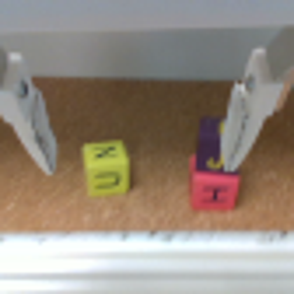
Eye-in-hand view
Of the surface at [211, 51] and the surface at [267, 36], the surface at [211, 51] is lower.
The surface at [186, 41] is 0.05 m above the work surface.
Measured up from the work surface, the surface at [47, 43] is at 0.04 m.
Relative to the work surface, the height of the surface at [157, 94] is 0.00 m.
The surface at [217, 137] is 0.07 m above the work surface.
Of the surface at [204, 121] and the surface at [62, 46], the surface at [204, 121] is higher.
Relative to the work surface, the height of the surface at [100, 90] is 0.00 m.
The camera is 0.21 m above the work surface.
